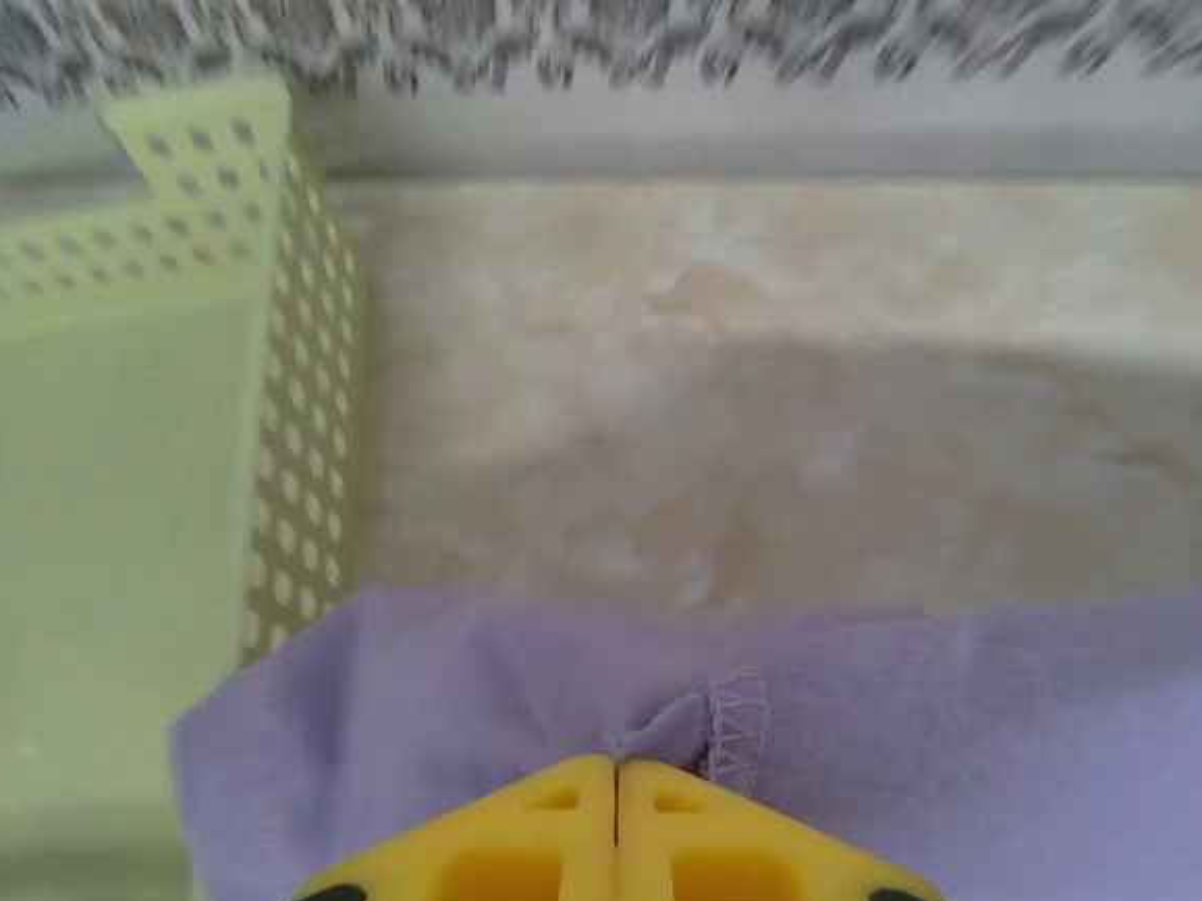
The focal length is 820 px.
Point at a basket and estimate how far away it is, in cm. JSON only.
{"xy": [106, 478], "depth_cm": 29.9}
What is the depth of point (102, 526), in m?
0.291
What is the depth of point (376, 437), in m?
0.293
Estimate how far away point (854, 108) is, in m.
0.291
